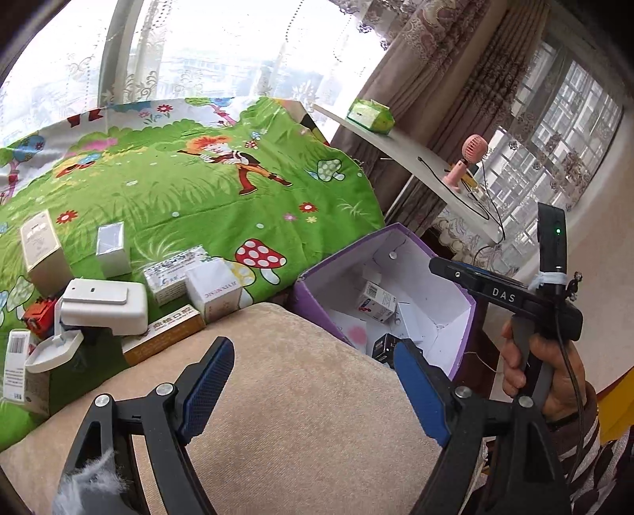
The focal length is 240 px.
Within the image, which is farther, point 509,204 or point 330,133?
point 509,204

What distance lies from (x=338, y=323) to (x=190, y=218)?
26.3 centimetres

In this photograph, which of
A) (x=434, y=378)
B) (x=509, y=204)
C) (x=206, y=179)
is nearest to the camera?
(x=434, y=378)

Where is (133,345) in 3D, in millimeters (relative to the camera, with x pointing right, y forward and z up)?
(-144, 151, -57)

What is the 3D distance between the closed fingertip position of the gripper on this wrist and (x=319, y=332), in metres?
0.09

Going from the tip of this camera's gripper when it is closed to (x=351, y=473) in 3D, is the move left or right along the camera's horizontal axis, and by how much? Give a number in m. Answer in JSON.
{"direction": "right", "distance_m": 0.022}

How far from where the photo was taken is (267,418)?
12.1 centimetres

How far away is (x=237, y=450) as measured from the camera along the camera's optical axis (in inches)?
3.90

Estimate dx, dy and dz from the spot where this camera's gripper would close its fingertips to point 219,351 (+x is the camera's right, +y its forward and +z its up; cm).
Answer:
(-4.0, -3.4, 0.1)

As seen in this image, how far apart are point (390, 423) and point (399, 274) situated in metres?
0.43

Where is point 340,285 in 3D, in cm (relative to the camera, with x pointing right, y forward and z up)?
(5.1, 44.2, -2.1)

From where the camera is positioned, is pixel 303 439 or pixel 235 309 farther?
pixel 235 309

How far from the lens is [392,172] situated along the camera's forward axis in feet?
4.08

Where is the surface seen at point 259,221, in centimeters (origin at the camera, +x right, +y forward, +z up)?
(-7.7, 34.0, 7.6)

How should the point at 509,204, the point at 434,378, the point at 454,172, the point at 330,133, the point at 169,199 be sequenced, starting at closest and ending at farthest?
the point at 434,378
the point at 169,199
the point at 454,172
the point at 330,133
the point at 509,204

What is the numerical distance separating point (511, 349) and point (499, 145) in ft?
5.95

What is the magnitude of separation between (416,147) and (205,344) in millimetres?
974

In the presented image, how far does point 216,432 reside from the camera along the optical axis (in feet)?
0.34

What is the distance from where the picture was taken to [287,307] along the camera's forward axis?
31.3 centimetres

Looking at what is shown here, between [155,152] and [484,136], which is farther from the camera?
[484,136]

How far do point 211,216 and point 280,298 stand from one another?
151mm

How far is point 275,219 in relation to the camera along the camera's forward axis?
0.35 metres

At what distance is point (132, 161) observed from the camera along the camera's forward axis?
1.091ft

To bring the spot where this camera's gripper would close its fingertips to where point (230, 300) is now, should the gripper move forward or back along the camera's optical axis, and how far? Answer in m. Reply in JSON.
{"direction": "forward", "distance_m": 0.088}

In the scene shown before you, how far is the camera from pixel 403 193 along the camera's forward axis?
0.90 meters

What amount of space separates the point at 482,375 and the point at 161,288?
5.004 feet

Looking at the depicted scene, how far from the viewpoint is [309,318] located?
28.6 centimetres
